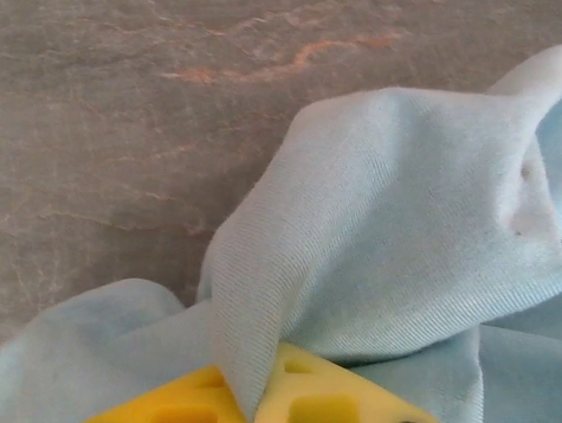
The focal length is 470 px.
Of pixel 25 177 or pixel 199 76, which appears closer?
pixel 25 177

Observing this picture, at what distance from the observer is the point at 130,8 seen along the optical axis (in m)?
0.291

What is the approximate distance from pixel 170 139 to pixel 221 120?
0.120 feet

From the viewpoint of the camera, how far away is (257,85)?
316 mm

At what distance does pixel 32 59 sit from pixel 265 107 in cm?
15.0

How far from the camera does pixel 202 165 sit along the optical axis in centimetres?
30.2

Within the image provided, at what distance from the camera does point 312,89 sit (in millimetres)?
330

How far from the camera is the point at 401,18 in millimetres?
356

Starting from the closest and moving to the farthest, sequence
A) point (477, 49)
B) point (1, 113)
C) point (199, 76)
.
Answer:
point (1, 113), point (199, 76), point (477, 49)

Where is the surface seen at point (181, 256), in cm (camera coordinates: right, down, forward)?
(-6.4, 2.9, 29.5)

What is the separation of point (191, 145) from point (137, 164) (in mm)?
36

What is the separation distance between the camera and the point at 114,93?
0.936ft

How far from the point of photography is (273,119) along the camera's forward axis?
0.319 m

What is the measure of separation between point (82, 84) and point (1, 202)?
8.6 cm

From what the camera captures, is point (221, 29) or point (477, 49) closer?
point (221, 29)

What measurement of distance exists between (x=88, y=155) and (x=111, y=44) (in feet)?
0.240

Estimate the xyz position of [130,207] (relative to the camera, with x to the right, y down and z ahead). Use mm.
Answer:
(-94, -2, 286)

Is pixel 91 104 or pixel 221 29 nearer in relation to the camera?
pixel 91 104

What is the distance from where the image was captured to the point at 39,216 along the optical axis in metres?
0.269

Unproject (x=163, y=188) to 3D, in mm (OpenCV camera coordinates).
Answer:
(-75, -14, 293)

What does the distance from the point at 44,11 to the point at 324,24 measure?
7.42 inches

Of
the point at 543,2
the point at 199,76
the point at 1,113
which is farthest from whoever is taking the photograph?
the point at 543,2

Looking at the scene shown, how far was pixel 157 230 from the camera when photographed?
0.291m
